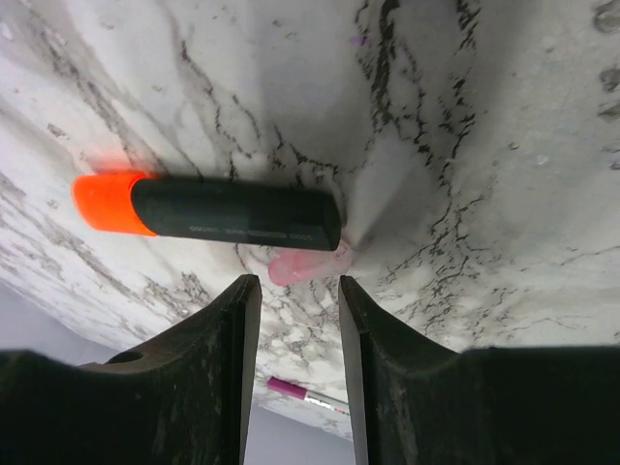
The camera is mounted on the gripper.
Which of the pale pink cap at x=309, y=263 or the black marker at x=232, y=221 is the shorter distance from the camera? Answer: I'd say the black marker.
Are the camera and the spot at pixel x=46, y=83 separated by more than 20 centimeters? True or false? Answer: false
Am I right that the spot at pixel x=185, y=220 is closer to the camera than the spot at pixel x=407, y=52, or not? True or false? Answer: false
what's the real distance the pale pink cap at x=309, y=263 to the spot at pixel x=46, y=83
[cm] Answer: The distance is about 10.7 centimeters.
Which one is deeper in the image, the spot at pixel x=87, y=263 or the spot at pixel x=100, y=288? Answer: The spot at pixel x=100, y=288.
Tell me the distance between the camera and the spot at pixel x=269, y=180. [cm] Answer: I'd estimate 12.4 centimeters.
